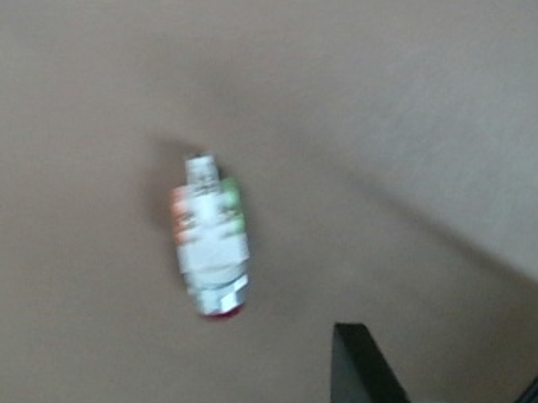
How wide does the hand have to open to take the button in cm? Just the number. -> 3.5
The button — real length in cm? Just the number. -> 8.5
